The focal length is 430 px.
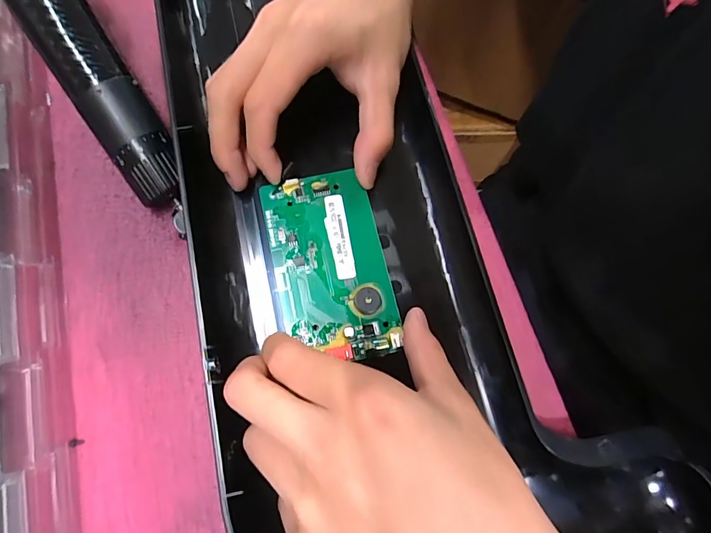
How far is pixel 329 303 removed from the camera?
0.752 feet

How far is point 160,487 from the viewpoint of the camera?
0.681ft

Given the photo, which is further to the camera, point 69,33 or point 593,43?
point 593,43

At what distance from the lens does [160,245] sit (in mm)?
243

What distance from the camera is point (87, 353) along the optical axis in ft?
0.728

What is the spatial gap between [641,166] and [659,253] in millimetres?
57

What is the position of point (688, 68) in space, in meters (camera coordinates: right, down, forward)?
(0.177, -0.106, 0.239)

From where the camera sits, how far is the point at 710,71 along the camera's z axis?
0.233 m

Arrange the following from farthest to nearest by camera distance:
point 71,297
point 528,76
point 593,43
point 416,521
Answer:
point 528,76 → point 593,43 → point 71,297 → point 416,521

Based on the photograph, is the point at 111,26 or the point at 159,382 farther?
the point at 111,26

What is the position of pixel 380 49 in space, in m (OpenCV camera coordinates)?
(0.013, -0.114, 0.226)

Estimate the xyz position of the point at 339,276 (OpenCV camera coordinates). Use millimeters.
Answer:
(-9, 6, 234)

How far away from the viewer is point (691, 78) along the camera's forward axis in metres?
0.241

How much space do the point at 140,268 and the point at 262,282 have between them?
2.78 inches

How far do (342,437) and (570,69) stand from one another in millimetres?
284

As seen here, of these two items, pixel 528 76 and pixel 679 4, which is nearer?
pixel 679 4

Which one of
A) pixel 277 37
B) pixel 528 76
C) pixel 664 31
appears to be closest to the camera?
pixel 277 37

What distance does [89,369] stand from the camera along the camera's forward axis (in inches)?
8.64

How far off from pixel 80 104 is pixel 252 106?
0.092 m

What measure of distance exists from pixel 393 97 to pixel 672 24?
0.163 metres

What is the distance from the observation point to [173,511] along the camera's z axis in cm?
20.5

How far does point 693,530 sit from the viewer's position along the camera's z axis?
19.8 cm

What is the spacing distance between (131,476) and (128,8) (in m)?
0.290
